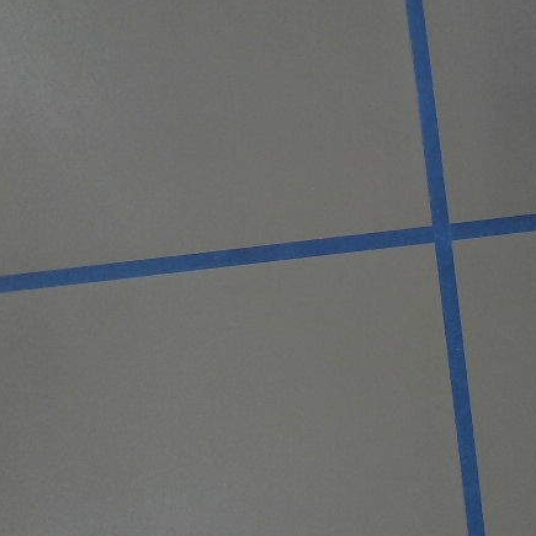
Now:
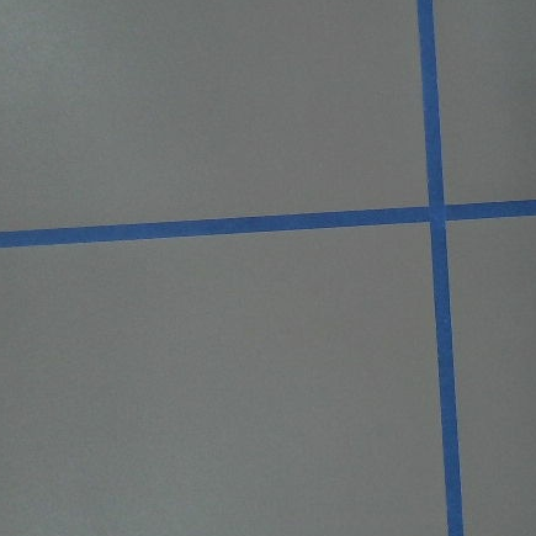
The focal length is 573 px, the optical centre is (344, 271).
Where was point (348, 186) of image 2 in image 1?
[344, 209]
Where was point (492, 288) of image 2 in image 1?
[504, 310]
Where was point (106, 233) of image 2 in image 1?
[88, 274]
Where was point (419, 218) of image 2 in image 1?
[423, 239]
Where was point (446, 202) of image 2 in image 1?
[451, 221]
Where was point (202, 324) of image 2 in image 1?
[197, 366]
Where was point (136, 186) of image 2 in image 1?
[117, 222]
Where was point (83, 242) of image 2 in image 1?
[64, 285]
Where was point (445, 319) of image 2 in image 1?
[456, 345]
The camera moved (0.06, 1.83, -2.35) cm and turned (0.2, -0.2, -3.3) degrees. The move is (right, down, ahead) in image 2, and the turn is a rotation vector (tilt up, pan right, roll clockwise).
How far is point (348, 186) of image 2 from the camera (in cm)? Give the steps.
In image 1: (344, 209)
Lens distortion: small
Without the rotation = (344, 209) rotated by (-0.2, 0.2, 3.3) degrees = (350, 211)
Parallax in y = 211 - 186 = 25 px
Pixels from centre = 211 - 271 = -60 px
Depth = (focal length * move down - pixels from centre * move ahead) / parallax = (573 * 1.83 - (-60) * (-2.35)) / 25 = (1048.59 - 141) / 25 = 907.59 / 25 = 36.3 cm
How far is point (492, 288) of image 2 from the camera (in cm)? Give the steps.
In image 1: (504, 310)
Lens distortion: small
Without the rotation = (504, 310) rotated by (-0.2, 0.2, 3.3) degrees = (504, 321)
Parallax in y = 321 - 288 = 33 px
Pixels from centre = 321 - 271 = 50 px
Depth = (focal length * move down - pixels from centre * move ahead) / parallax = (573 * 1.83 - 50 * (-2.35)) / 33 = (1048.59 - (-117.5)) / 33 = 1166.09 / 33 = 35.3 cm
